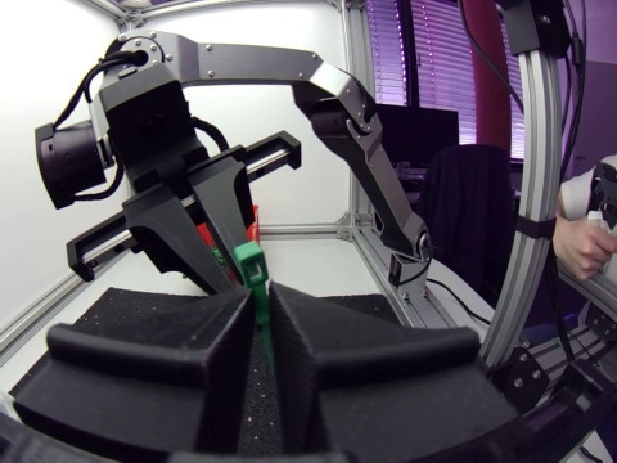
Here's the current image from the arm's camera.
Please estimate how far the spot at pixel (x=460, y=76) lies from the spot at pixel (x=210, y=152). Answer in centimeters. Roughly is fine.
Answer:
283 cm
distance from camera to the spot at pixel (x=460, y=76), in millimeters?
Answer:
2418 mm
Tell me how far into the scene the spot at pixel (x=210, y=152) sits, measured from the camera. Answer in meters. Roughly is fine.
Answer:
0.82 m
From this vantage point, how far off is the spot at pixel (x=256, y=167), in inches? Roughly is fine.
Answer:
7 in
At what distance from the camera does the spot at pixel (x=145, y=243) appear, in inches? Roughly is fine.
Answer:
6 in
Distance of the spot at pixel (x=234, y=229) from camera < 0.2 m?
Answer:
yes
